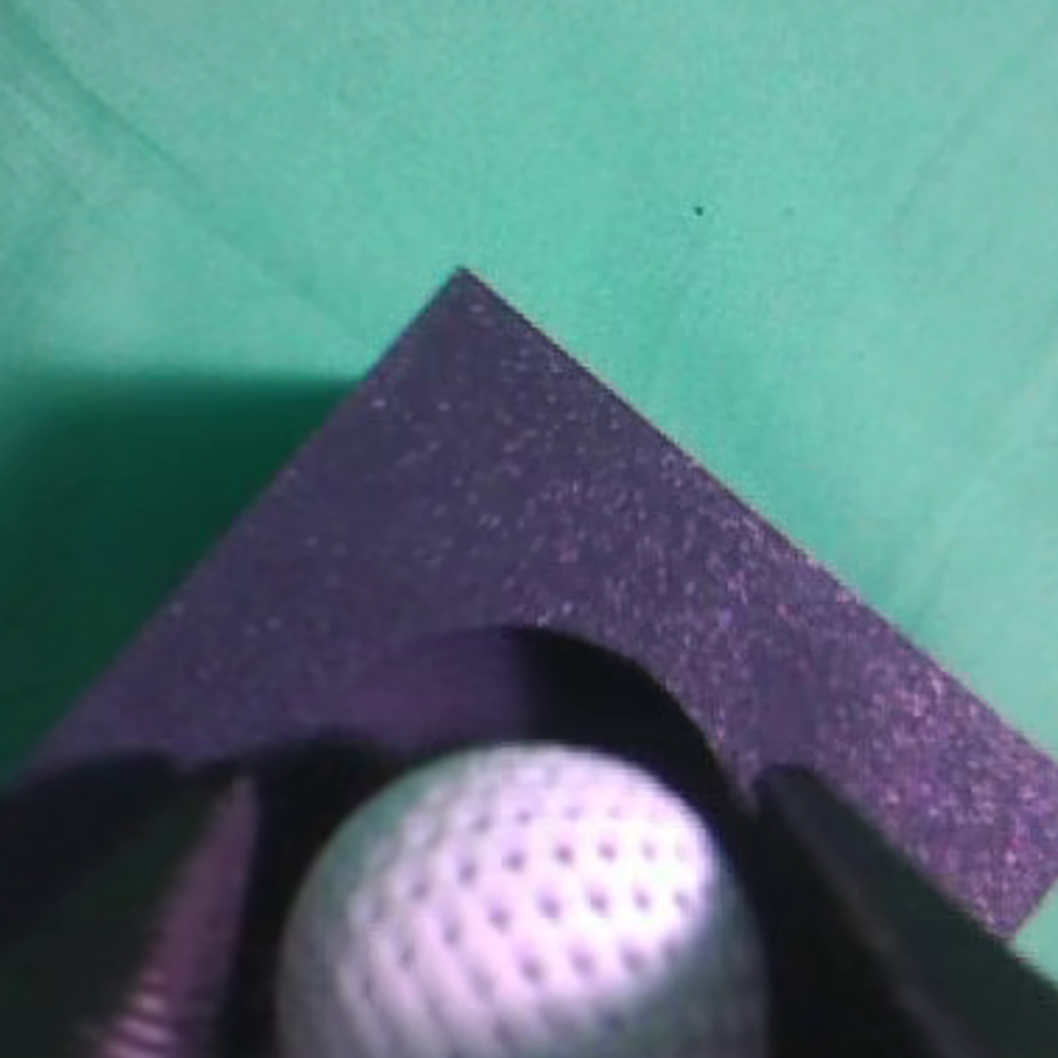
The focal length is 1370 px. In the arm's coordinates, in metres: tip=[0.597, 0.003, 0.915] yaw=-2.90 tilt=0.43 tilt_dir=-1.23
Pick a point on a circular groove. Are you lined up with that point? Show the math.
Circular groove: at (572, 681)
Where the gripper would land: (494, 752)
Gap right in the picture ≈ 0.007 m
Gap up in the picture ≈ 0.006 m
Picture right, in the arm's axes = (cos(yaw), sin(yaw)) = (cos(-2.90), sin(-2.90)) = (-0.971, -0.239)
Picture up, in the arm's axes = (-sin(yaw), cos(yaw)) = (0.239, -0.971)
Move = gap right × picture right + gap up × picture up = 0.007 × (-0.971, -0.239) + 0.006 × (0.239, -0.971) = (-0.005, -0.007) m
Goal = tip + move = (0.597, 0.003) + (-0.005, -0.007) = (0.592, -0.004) m
Distance to move = √((-0.005)² + (-0.007)²) = 0.009 m
Lined up (within 0.02 m)? 0.009 < 0.02, so yes
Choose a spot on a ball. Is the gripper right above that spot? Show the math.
Ball: at (524, 969)
Where the gripper would land: (494, 752)
Gap right in the picture ≈ 0.002 m
Gap up in the picture ≈ -0.011 m
Picture right, in the arm's axes = (cos(yaw), sin(yaw)) = (cos(-2.90), sin(-2.90)) = (-0.971, -0.239)
Picture up, in the arm's axes = (-sin(yaw), cos(yaw)) = (0.239, -0.971)
Move = gap right × picture right + gap up × picture up = 0.002 × (-0.971, -0.239) + (-0.011) × (0.239, -0.971) = (-0.005, 0.010) m
Goal = tip + move = (0.597, 0.003) + (-0.005, 0.010) = (0.592, 0.013) m
Distance to move = √((-0.005)² + 0.010²) = 0.011 m
Lined up (within 0.02 m)? 0.011 < 0.02, so yes
